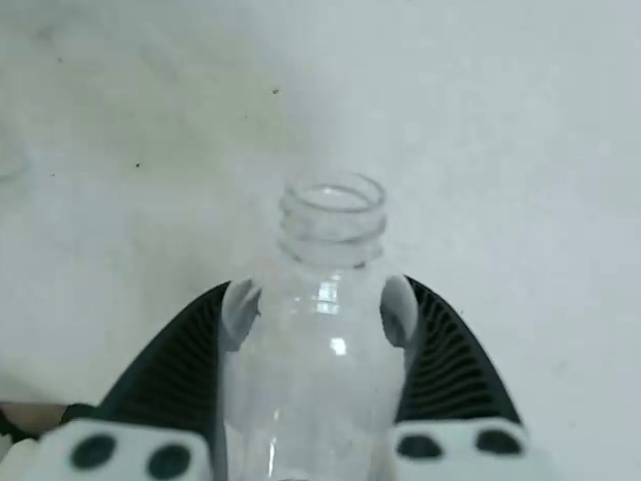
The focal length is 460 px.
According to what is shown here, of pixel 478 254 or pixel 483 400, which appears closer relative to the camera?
pixel 483 400

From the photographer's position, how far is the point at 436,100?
143mm

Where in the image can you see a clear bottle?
(330, 250)

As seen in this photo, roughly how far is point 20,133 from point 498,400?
166 mm

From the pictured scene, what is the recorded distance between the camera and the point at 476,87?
14.0cm

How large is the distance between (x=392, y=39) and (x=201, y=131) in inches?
2.63

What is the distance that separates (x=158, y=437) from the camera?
0.076m

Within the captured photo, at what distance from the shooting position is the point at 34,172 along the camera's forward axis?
16.6 cm

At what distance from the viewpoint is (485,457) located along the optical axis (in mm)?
72

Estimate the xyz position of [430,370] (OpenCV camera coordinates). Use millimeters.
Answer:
(23, 27, 97)

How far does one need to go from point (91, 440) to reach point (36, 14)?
12.8 centimetres

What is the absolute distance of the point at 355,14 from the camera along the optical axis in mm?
133

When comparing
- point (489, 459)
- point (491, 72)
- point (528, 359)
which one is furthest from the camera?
point (528, 359)

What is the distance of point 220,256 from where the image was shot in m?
0.177

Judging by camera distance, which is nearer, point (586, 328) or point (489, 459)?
point (489, 459)

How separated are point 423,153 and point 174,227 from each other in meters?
0.093

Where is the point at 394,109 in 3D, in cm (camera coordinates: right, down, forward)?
(2.3, -4.1, 14.5)

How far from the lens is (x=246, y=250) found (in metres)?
0.175
